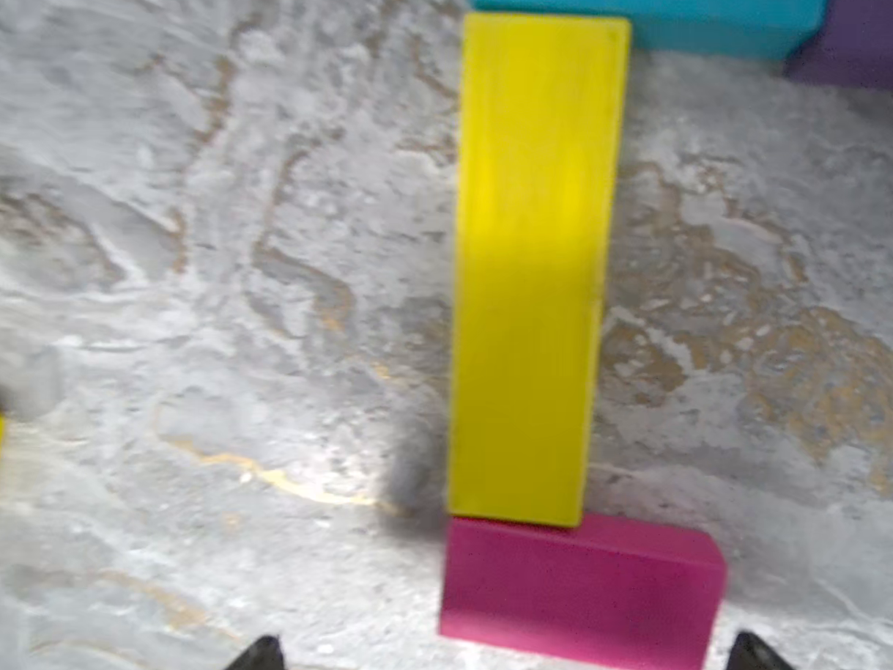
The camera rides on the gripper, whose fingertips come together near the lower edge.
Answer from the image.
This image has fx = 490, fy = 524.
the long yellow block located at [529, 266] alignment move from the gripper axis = right 0.002 metres, up 0.064 metres
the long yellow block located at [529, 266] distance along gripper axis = 0.033 metres
